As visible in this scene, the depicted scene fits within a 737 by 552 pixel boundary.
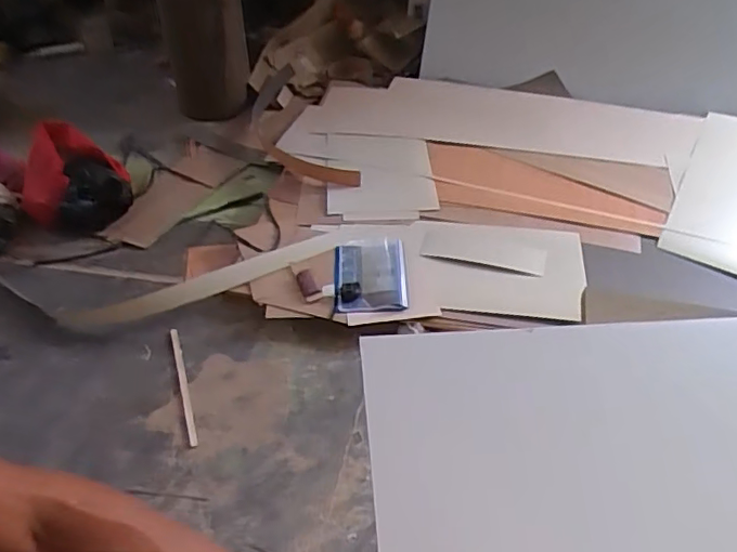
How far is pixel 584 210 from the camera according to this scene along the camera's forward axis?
2.125 metres

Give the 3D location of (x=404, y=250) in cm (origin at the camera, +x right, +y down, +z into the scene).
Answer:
(11.9, -8.4, 201.8)

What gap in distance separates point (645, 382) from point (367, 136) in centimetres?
185.4

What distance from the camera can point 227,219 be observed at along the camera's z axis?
219.8cm

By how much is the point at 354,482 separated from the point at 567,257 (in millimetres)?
957

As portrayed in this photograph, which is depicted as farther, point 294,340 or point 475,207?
point 475,207

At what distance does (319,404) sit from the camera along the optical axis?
1713 millimetres

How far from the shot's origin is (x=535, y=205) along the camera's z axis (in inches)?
85.46

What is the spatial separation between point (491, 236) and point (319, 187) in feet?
2.183

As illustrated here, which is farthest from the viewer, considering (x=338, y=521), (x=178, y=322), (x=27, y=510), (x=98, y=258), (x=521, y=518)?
(x=98, y=258)

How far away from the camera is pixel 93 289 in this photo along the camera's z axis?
1.950 meters

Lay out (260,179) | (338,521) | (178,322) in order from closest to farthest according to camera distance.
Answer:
(338,521)
(178,322)
(260,179)

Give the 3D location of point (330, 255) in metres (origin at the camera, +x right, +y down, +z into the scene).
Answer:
(-0.123, -0.064, 1.965)

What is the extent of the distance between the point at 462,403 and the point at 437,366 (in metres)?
0.062

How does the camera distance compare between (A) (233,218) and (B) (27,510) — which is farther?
(A) (233,218)

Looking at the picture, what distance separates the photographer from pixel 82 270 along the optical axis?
2014mm

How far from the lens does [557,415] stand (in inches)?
31.31

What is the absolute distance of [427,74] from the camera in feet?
9.139

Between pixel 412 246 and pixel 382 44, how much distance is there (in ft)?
3.984

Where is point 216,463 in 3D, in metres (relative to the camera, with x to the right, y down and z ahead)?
(-0.378, 0.467, 1.525)

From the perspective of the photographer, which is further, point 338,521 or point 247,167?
point 247,167

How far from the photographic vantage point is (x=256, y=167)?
7.774ft

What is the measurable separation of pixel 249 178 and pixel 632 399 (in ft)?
5.934
